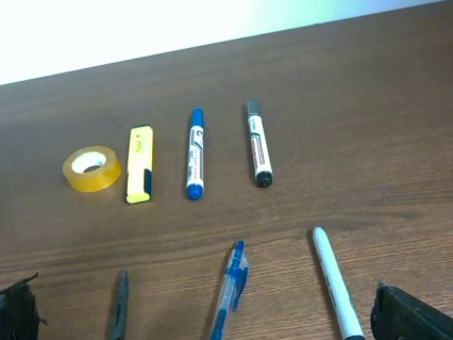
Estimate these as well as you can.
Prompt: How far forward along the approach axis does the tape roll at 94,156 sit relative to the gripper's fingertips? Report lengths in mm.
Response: around 272 mm

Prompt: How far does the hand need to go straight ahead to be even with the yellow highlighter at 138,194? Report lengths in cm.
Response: around 21 cm

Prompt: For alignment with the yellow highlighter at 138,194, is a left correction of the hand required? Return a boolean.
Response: true

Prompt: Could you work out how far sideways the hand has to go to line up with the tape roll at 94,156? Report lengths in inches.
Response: left: 5 in

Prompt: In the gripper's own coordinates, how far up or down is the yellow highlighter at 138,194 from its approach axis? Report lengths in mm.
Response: down: 79 mm

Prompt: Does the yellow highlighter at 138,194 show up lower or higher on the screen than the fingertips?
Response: higher

